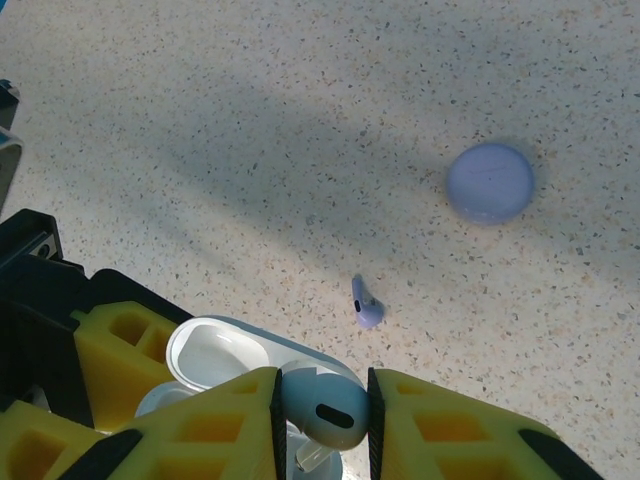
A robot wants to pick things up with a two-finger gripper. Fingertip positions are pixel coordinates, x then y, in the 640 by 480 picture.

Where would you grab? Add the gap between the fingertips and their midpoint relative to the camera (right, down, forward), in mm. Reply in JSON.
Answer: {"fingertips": [[430, 176], [550, 202]], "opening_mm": 71, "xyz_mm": [102, -34, 240]}

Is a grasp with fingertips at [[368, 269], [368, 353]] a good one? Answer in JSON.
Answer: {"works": false, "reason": "slips"}

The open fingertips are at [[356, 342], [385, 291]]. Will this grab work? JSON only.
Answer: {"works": true}

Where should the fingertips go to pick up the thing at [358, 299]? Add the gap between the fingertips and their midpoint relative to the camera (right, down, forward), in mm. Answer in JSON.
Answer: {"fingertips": [[345, 311], [392, 300]], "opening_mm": 32, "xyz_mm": [30, 40, 252]}

